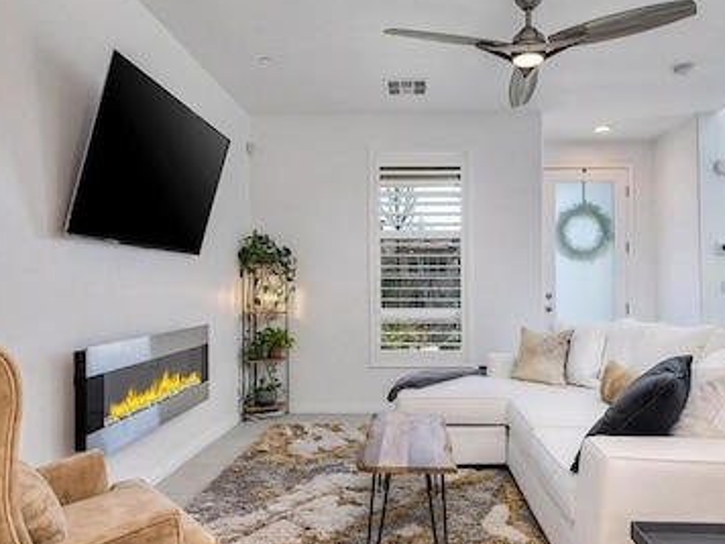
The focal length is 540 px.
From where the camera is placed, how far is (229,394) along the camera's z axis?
14.7ft

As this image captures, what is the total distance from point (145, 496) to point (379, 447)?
3.20 feet

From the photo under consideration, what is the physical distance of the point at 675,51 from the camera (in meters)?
3.52

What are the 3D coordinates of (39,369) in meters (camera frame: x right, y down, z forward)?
(-1.27, 0.39, 2.23)

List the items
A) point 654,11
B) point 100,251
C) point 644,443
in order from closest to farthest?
point 644,443 < point 654,11 < point 100,251

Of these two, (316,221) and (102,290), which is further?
(316,221)

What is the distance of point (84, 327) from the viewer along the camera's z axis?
8.30 feet

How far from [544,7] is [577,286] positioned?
3.72 metres

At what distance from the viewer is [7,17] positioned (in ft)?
6.98

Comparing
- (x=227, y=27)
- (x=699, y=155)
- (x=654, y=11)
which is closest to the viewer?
(x=654, y=11)

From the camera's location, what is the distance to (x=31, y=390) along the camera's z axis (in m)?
2.18

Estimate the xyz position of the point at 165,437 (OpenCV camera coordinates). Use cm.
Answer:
(-118, 101, 335)

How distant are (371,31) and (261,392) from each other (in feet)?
9.95

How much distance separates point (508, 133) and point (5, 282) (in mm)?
4105

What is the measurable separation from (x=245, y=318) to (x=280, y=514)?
7.99ft

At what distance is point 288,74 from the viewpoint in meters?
4.05

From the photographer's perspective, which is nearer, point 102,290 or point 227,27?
point 102,290

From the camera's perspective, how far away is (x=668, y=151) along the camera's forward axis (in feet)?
18.3

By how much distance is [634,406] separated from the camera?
5.93ft

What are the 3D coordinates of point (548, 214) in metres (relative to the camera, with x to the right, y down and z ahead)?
(2.14, -0.64, 6.03)

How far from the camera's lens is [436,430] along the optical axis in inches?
98.0

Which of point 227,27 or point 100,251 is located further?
point 227,27

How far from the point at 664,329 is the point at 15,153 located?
342 cm
